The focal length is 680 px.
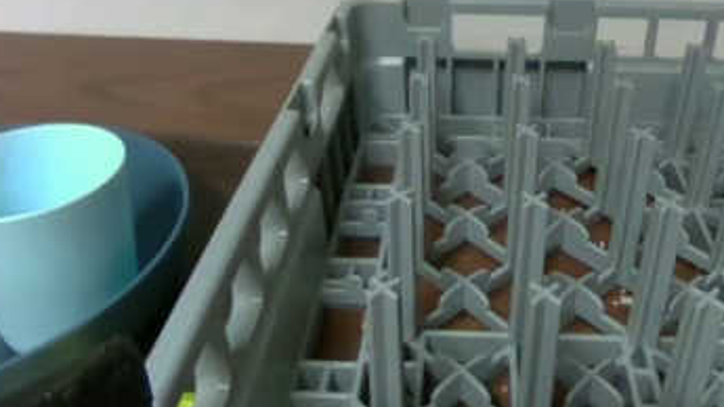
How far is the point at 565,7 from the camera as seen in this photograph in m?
0.400

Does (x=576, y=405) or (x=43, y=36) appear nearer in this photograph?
(x=576, y=405)

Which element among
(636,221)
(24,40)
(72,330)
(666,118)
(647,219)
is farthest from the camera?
(24,40)

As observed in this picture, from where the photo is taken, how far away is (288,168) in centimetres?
29.7

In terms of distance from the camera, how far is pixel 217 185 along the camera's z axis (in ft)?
1.440

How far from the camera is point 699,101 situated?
0.394 meters

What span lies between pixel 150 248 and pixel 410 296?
0.442 ft

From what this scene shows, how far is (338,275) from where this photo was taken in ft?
1.146

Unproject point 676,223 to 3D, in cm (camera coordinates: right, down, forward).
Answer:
(12.4, 0.8, 25.4)

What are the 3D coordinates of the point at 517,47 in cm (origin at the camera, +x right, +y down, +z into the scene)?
(9.6, -9.7, 40.8)

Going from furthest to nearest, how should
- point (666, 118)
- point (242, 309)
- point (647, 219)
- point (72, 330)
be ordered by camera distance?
1. point (666, 118)
2. point (647, 219)
3. point (72, 330)
4. point (242, 309)

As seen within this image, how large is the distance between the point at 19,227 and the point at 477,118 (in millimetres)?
273

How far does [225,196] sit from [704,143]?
0.283 m

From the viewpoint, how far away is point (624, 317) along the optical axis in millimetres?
311

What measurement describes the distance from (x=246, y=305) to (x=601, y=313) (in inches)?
6.22

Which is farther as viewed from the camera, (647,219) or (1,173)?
(647,219)

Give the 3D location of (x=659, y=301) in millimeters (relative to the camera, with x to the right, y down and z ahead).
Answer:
(126, 42, 277)

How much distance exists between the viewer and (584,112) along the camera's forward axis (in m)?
0.425

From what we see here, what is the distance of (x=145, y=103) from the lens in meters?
0.541

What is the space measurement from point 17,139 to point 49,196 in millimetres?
28

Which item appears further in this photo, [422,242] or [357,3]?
[357,3]

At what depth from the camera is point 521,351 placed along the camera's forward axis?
0.288 m
